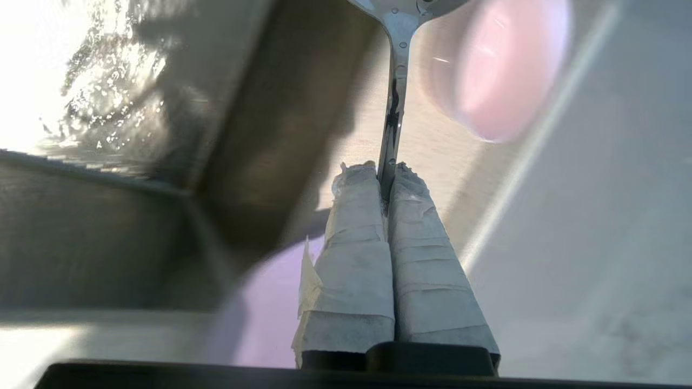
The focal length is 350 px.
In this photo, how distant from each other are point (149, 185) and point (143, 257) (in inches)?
5.16

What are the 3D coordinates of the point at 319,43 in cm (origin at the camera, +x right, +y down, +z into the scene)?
(-2.5, -13.2, 30.1)

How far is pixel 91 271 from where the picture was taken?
25.9 cm

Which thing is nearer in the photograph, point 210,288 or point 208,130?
point 210,288

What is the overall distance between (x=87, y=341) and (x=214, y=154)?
243mm

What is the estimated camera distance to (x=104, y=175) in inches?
14.72

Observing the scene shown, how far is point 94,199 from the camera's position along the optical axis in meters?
0.342

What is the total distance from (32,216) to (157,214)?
3.99 inches

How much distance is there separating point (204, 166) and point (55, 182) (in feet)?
0.467

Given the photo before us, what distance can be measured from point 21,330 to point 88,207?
0.151 meters

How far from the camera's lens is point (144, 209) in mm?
365

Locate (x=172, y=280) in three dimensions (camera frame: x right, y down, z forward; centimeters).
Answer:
(-14.4, 7.0, 28.6)

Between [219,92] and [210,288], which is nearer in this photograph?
[210,288]

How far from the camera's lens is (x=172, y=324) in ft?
0.831

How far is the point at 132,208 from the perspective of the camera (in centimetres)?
35.6

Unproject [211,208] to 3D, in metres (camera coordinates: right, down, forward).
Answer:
(-0.158, 0.015, 0.402)

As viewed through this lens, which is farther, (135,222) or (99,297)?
(135,222)

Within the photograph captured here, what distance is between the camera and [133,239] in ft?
1.031

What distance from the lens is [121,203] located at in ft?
1.163

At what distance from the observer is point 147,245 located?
1.031ft

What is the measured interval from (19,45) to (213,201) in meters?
0.220
